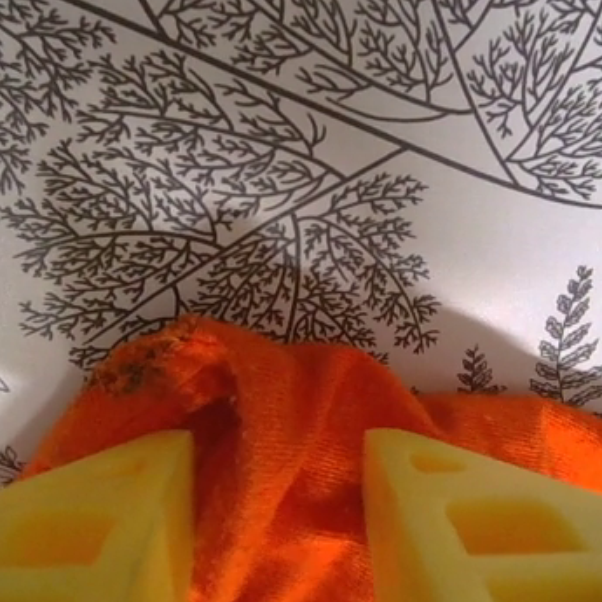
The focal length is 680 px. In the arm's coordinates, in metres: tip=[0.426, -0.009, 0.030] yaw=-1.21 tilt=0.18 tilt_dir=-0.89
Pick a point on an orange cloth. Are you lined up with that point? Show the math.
Orange cloth: at (280, 417)
Going straight down, the gripper lands at: (280, 459)
Error right in the image ≈ -0.001 m
Error up in the image ≈ 0.011 m
Image right, in the arm's axes = (cos(yaw), sin(yaw)) = (cos(-1.21), sin(-1.21)) = (0.353, -0.936)
Image up, in the arm's axes = (-sin(yaw), cos(yaw)) = (0.936, 0.353)
Move = error right × image right + error up × image up = -0.001 × (0.353, -0.936) + 0.011 × (0.936, 0.353) = (0.010, 0.005) m
Target = tip + move = (0.426, -0.009) + (0.010, 0.005) = (0.436, -0.004) m
Length of the move = √(0.010² + 0.005²) = 0.011 m
Lined up (within 0.02 m)? 0.011 < 0.02, so yes
